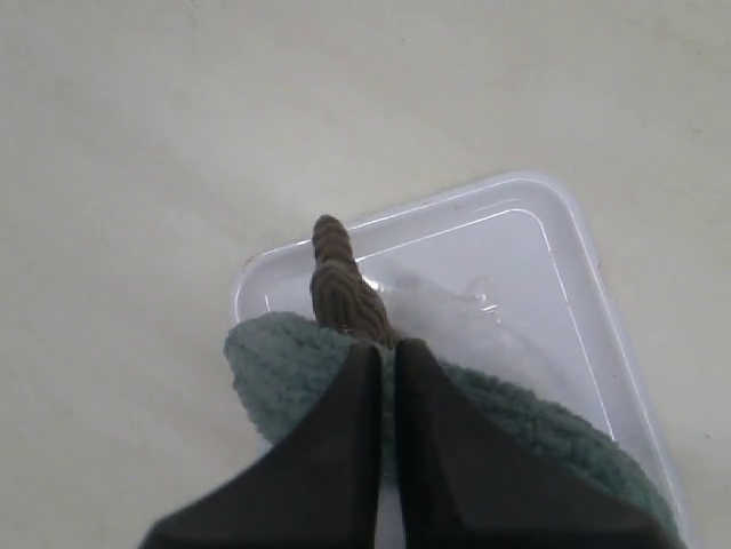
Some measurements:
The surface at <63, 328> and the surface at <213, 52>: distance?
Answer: about 184 millimetres
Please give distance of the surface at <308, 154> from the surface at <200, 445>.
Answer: about 173 millimetres
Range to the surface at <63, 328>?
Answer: about 330 millimetres
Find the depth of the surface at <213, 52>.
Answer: about 334 millimetres
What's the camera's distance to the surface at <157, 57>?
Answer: about 338 millimetres
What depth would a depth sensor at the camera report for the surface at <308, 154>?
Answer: about 320 millimetres
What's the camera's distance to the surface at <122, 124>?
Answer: about 337 millimetres
